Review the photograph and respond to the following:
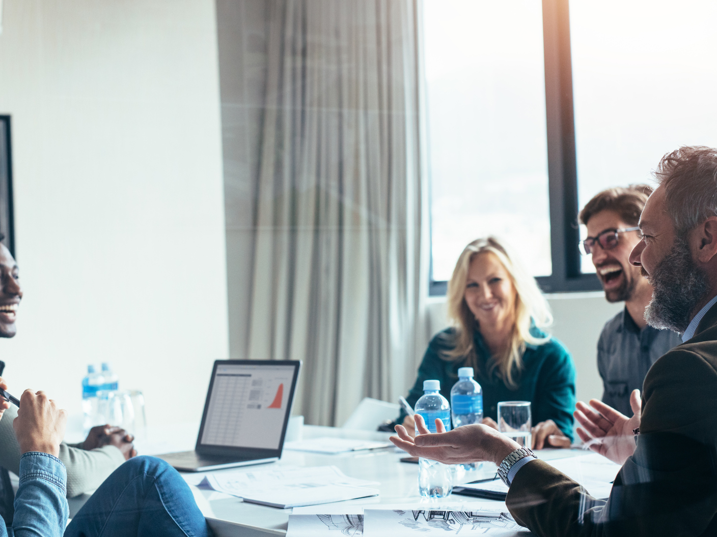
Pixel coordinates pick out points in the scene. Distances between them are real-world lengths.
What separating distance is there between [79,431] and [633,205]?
151 centimetres

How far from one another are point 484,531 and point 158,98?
36.8 inches

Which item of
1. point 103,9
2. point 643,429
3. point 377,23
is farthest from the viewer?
point 377,23

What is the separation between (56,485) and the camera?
4.42ft

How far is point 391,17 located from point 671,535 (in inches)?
57.0

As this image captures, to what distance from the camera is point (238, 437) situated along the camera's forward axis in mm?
2007

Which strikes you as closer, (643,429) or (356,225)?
(643,429)

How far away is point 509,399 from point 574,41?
39.9 inches

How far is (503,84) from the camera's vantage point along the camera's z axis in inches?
101

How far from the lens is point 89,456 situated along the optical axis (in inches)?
59.7

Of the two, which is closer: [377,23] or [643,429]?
[643,429]

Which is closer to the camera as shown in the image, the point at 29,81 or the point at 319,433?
the point at 29,81

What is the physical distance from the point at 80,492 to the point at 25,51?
2.45 ft

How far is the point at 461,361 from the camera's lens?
102 inches

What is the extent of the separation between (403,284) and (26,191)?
3.76 ft

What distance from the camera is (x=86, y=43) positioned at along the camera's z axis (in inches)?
60.5

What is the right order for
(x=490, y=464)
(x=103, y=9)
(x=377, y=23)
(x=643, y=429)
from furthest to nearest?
(x=377, y=23) > (x=490, y=464) > (x=103, y=9) > (x=643, y=429)

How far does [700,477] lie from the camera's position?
1.23m

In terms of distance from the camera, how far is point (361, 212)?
2.06 metres

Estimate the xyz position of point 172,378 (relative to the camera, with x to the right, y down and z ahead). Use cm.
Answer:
(-35, 21, 165)

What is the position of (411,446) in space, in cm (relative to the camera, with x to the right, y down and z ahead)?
(9, 30, 149)

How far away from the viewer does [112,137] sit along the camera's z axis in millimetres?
1537

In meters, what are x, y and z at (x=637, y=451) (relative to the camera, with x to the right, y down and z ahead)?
(0.41, 0.27, 1.30)
